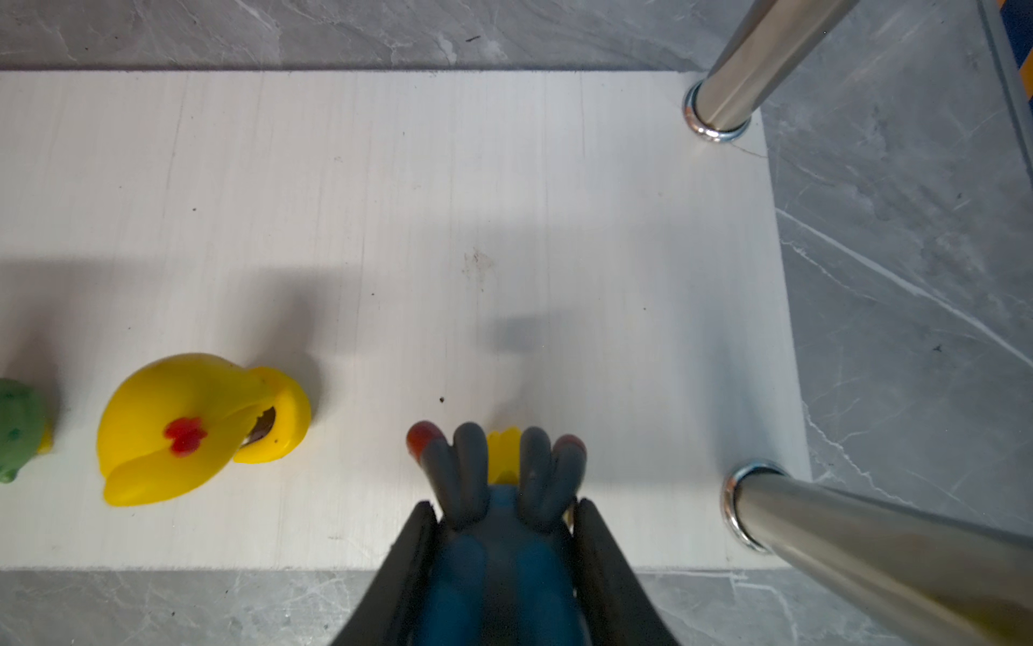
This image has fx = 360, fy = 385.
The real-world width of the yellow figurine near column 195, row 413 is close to 36 millimetres.
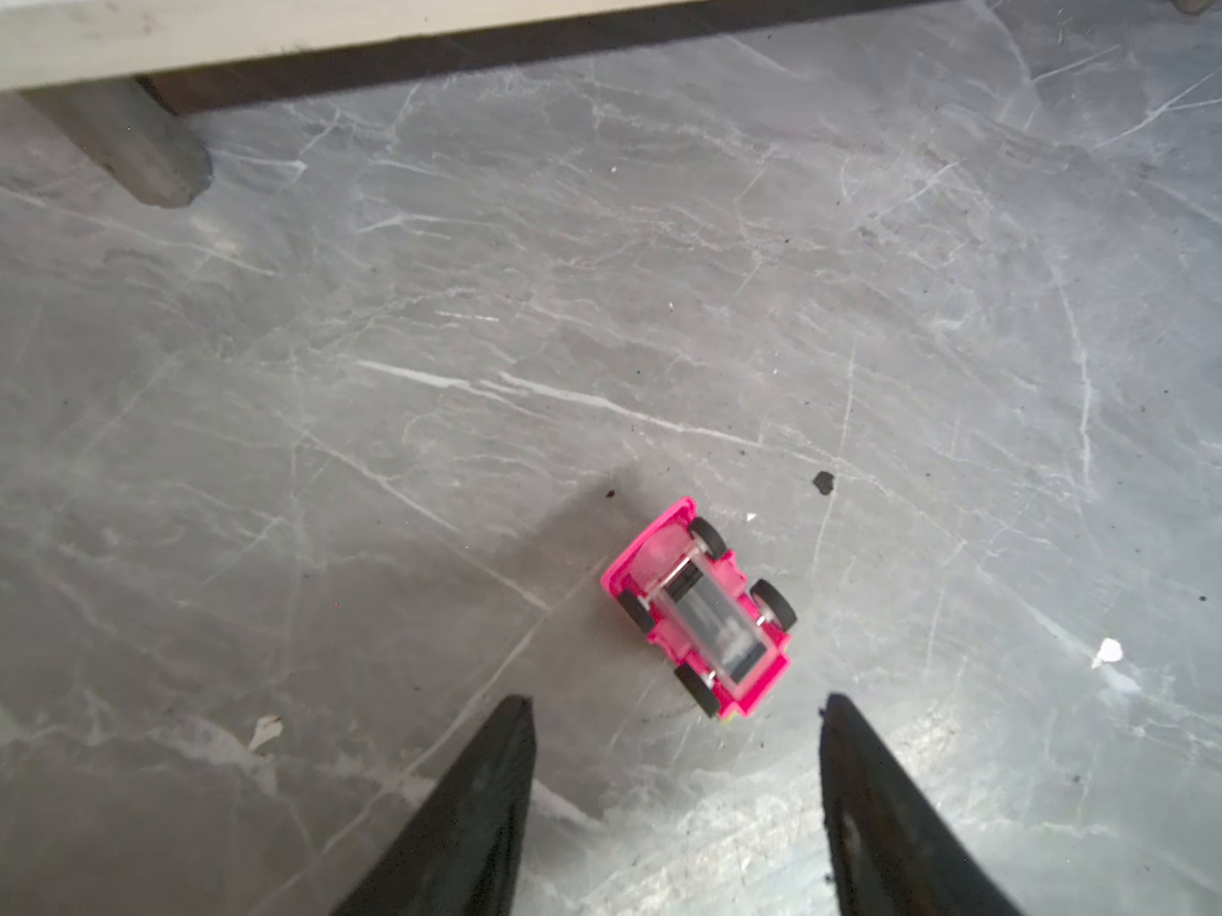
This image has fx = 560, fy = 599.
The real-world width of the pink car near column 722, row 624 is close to 26 millimetres.
